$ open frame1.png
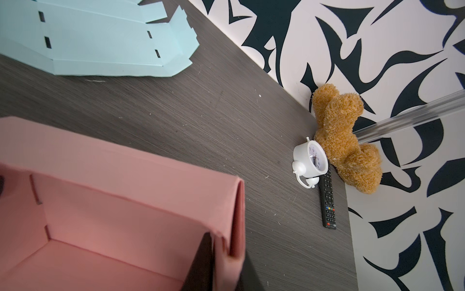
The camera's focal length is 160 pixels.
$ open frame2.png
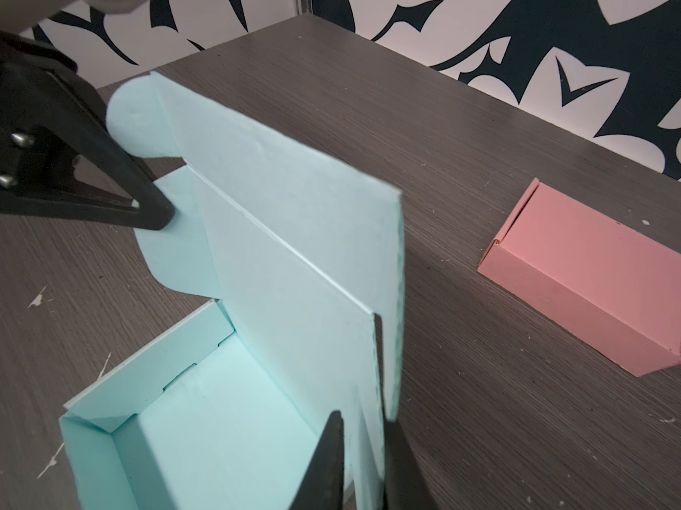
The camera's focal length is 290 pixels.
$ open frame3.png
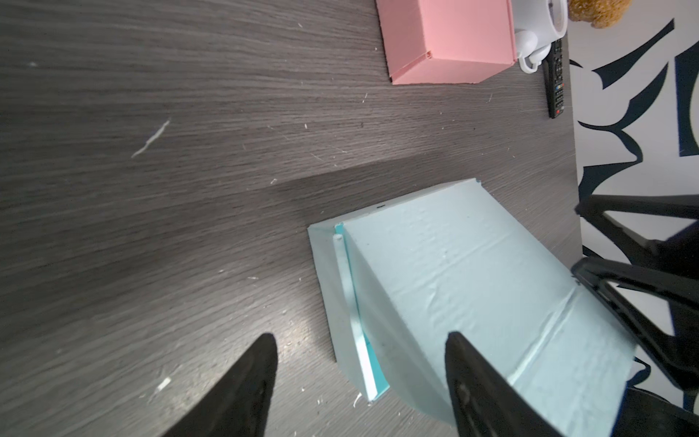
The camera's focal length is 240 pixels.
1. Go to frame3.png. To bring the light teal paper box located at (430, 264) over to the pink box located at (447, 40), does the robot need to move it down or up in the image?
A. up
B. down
A. up
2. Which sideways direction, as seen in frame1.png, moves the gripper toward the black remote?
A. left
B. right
B. right
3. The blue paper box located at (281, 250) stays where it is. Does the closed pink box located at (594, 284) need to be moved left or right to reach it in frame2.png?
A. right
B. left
B. left
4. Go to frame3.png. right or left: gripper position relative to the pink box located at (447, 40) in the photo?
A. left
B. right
A. left
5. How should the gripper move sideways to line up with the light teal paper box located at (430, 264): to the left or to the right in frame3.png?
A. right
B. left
A. right
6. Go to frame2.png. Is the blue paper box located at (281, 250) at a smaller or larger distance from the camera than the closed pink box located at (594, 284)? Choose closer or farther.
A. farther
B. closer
B. closer
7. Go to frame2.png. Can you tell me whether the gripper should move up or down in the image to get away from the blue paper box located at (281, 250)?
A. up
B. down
B. down
